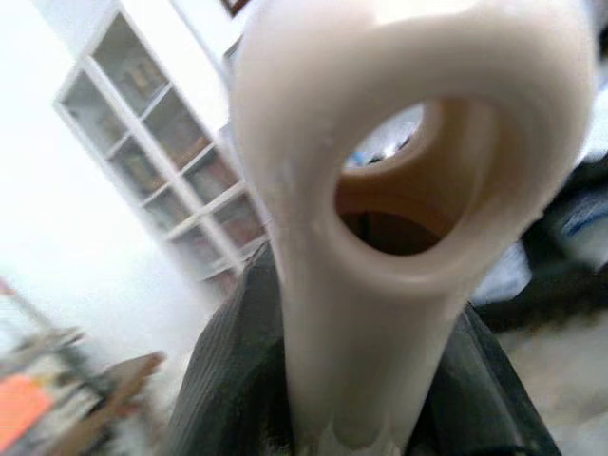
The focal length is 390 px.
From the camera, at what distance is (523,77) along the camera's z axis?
41 millimetres

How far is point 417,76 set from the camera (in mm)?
41

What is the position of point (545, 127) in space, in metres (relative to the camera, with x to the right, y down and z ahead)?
(0.028, -0.011, 0.045)

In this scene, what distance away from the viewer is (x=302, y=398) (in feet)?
0.189

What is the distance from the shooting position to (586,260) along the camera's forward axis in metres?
0.806

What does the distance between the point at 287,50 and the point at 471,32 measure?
2.0 cm

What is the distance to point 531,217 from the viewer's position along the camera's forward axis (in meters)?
0.062

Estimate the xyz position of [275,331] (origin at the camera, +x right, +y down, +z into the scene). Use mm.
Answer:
(-5, 17, 59)

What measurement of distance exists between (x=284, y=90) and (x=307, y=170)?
0.034ft

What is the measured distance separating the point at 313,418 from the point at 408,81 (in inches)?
1.96

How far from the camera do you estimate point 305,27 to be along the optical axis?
0.139ft

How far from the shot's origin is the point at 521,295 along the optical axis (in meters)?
0.872

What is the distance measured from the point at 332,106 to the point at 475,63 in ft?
0.052

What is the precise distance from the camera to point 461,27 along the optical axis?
40 millimetres
